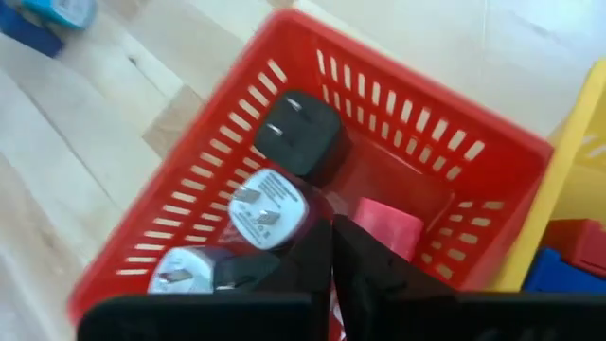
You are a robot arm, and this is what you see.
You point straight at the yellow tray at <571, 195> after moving 104 mm right and 2 mm up.
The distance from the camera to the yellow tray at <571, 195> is 130 mm.
